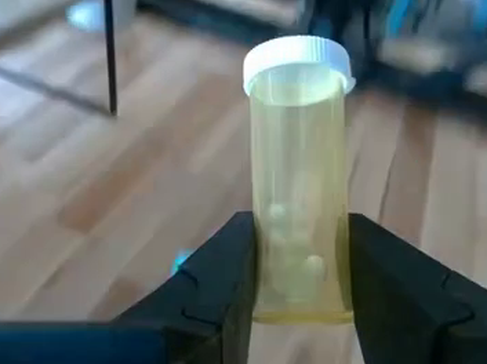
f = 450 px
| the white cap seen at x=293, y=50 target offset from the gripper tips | left by 0.2 inches, up by 1.7 inches, forward by 0.3 inches |
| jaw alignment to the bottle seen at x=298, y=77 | left by 0.1 inches, up by 1.5 inches |
